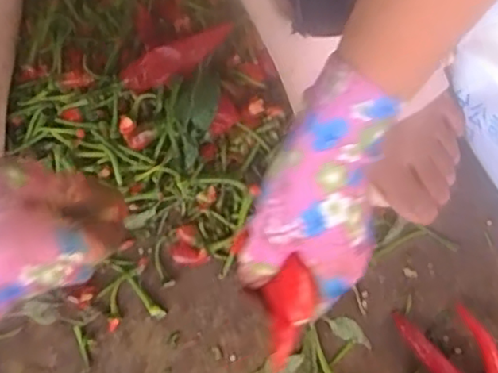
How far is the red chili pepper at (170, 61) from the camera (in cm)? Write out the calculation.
Endpoints: (122, 81), (233, 26)
Actual span ≈ 9.2 cm
Span in the image = √((233 − 122)² + (81 − 26)²) = 124 px
Focal length ≈ 640 px
Depth = focal length × actual span / span in the image = 640 × 9.2 / 124 = 47.5 cm
